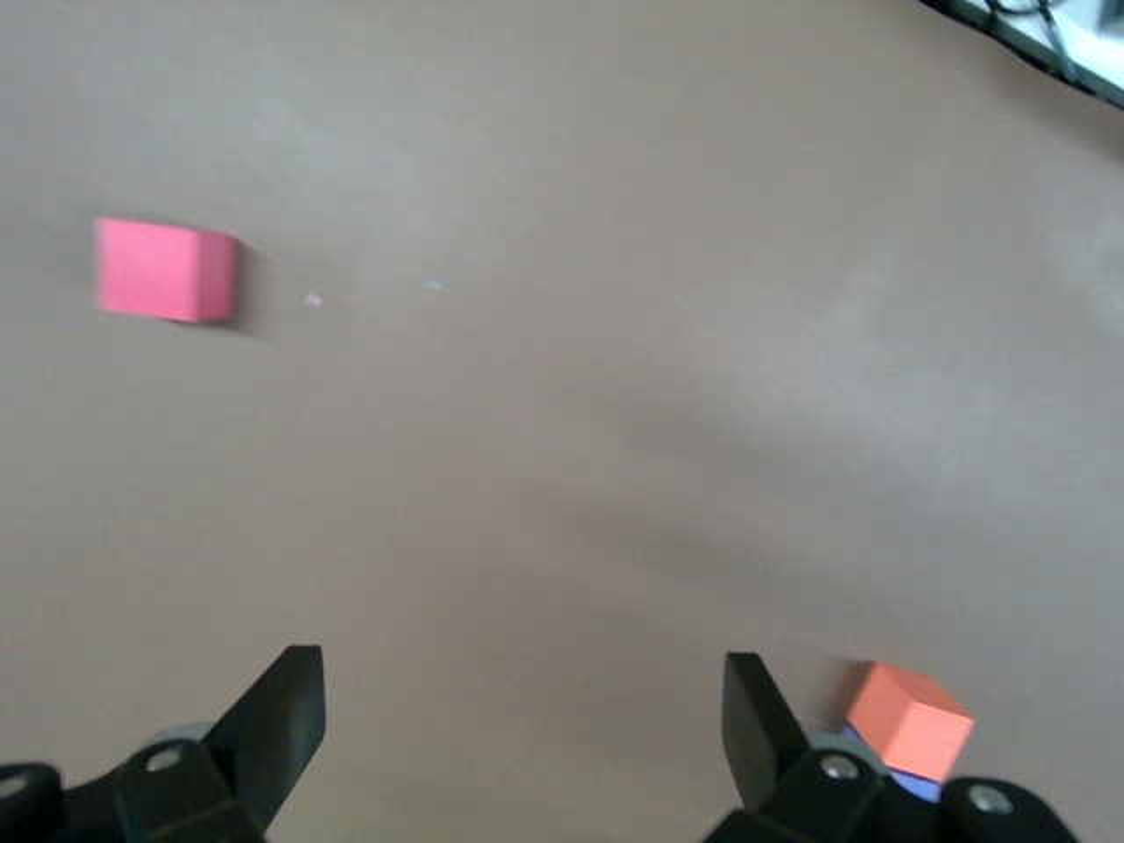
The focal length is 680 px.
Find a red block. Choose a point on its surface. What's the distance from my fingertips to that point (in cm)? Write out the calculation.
Where the fingertips would meet: at (524, 686), depth ≈ 16.4 cm
Red block: at (165, 267), depth ≈ 44.3 cm
Ahead = object depth - fingertip depth = 44.3 - 16.4 = 27.9 cm
Right of the fingertips ≈ -25.3 cm
Down from the fingertips ≈ -16.8 cm
Straight-line distance = √(ahead² + right² + down²) = √(27.9² + (-25.3)² + (-16.8)²) = 41.2 cm
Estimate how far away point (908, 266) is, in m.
0.534
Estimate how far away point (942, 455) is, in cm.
57.0
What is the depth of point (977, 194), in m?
0.526
